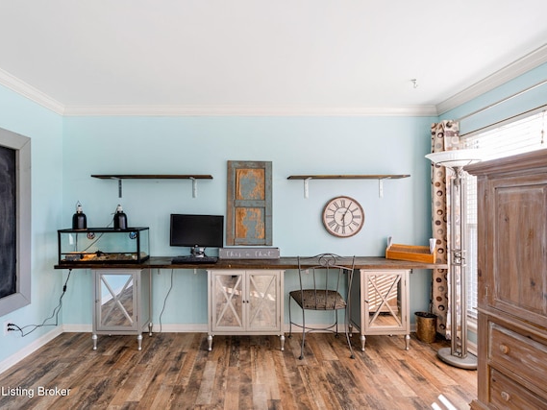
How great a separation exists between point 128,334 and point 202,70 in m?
2.67

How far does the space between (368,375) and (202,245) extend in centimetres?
200

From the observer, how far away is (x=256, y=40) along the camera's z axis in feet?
7.02

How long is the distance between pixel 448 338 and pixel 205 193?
3.01 m

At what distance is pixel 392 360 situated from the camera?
289 cm

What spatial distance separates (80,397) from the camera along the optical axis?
89.6 inches

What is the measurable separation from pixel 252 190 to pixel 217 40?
1698 mm

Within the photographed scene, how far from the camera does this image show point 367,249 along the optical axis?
11.7ft

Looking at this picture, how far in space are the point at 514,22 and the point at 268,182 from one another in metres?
2.39

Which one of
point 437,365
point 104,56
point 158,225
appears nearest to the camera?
point 104,56

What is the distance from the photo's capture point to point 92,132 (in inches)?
138

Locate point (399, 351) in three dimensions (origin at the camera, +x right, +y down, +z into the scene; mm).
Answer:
(1239, 1448, 3066)

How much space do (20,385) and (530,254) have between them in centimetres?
365

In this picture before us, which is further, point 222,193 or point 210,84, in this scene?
point 222,193

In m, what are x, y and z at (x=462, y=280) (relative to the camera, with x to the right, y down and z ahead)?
(1.69, 0.68, 2.78)

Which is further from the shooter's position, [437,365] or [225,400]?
[437,365]

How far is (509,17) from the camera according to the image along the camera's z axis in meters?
1.92

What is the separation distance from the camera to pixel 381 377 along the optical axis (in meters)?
2.59

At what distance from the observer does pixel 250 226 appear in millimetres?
3509

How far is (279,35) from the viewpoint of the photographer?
6.81 feet

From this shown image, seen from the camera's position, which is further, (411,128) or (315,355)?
(411,128)

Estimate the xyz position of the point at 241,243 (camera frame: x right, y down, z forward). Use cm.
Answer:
(-36, 43, 349)

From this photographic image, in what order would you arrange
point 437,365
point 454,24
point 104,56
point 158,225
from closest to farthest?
point 454,24 → point 104,56 → point 437,365 → point 158,225
